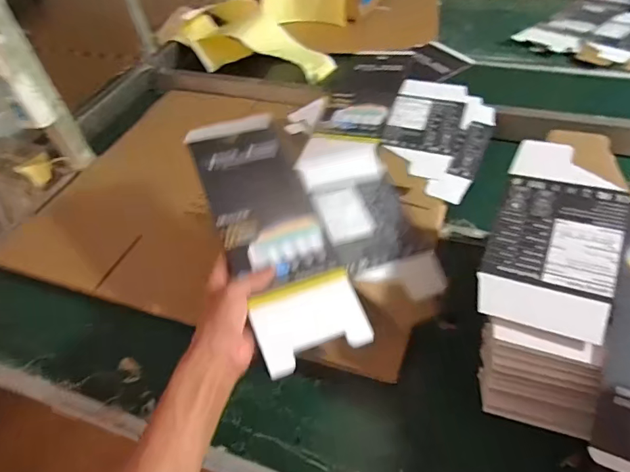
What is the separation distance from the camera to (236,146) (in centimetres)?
58.8

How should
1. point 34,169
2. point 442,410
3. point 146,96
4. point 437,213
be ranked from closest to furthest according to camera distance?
point 442,410, point 437,213, point 34,169, point 146,96

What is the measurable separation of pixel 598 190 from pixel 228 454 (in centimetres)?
47.4

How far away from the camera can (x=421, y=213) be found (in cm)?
63.8

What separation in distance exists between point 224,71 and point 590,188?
83.7 cm

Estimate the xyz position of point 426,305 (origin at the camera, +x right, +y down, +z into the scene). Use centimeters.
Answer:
(12.9, 8.1, 49.7)

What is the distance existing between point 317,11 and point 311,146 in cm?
55.6

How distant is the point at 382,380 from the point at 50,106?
2.174 ft

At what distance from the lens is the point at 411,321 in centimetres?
48.6

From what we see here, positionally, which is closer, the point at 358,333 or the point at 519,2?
the point at 358,333

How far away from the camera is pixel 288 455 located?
456 mm

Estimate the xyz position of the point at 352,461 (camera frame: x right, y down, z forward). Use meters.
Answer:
(0.039, 0.236, 0.444)

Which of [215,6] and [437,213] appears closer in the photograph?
[437,213]

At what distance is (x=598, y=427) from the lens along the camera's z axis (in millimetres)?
343

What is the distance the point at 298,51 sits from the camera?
990 millimetres

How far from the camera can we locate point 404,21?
1157 mm

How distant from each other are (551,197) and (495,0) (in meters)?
0.955

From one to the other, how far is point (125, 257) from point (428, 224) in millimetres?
445

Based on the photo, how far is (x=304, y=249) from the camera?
51.3 cm

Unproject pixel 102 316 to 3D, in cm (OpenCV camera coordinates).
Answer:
(-28.7, 11.0, 59.7)

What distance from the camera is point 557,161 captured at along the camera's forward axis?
0.470 meters

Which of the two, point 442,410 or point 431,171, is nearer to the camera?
point 442,410

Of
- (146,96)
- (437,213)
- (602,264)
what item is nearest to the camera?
(602,264)
